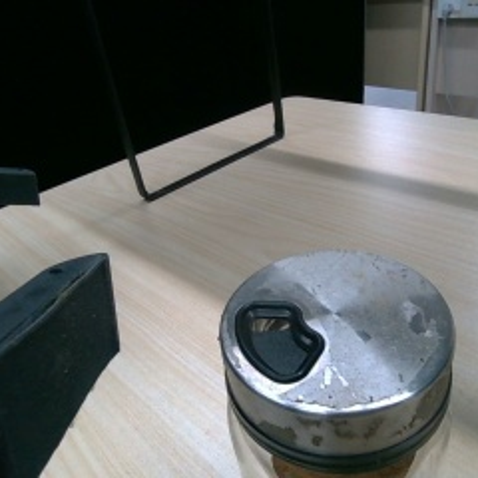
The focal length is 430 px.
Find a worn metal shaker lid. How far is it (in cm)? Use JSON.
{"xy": [339, 345], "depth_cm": 9.4}
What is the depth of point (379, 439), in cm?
8.6
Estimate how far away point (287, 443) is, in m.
0.090
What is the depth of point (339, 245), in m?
0.320
